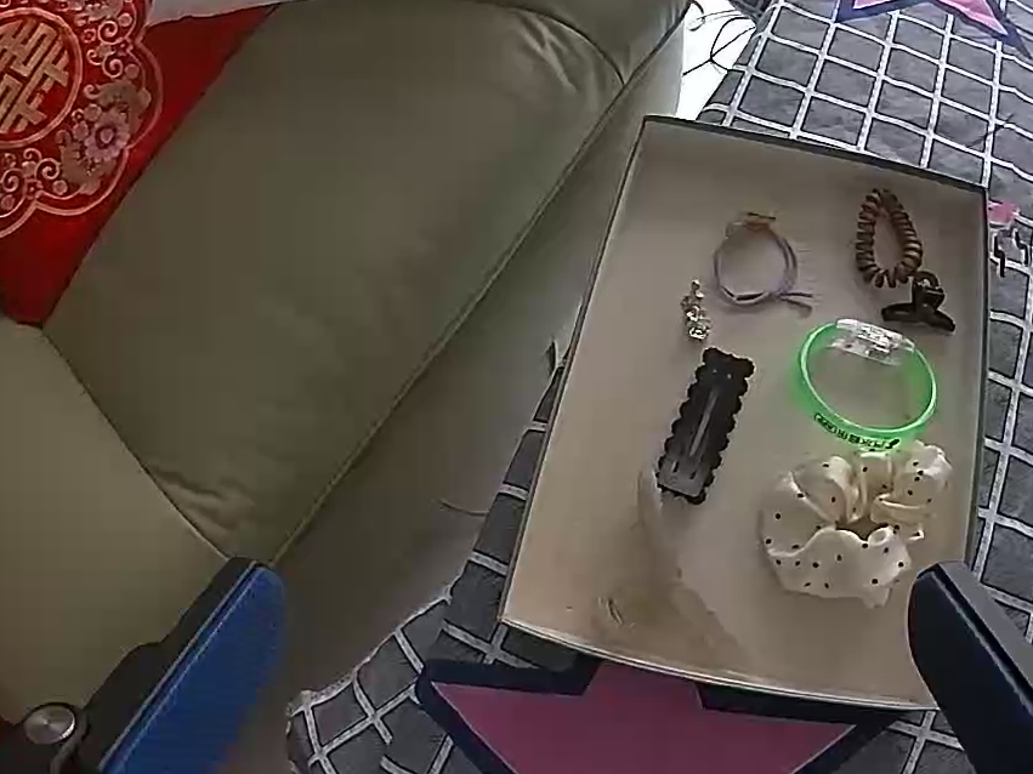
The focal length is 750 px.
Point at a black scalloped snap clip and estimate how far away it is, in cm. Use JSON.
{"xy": [718, 388], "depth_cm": 38.1}
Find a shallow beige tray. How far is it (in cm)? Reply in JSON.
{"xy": [589, 580], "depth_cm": 34.4}
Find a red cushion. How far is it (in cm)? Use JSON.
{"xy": [16, 92], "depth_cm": 52.8}
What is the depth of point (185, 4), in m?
0.59
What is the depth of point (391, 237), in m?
0.56
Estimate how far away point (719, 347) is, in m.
0.39
